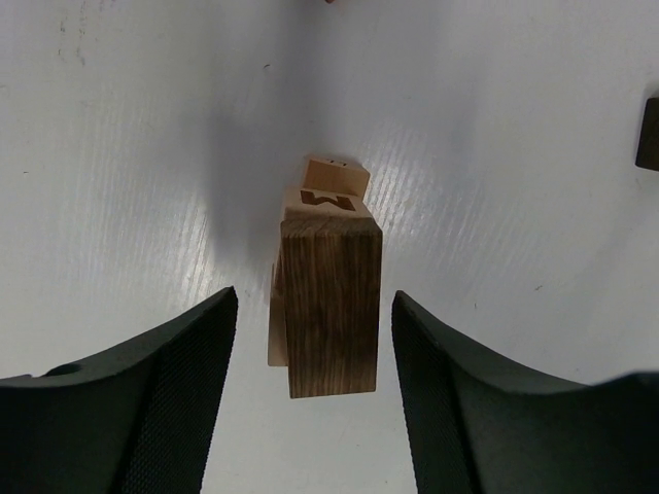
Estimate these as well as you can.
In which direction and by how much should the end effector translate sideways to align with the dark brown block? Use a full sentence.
Seen from the wrist camera, the dark brown block is offset from the fingertips by 7 mm to the right.
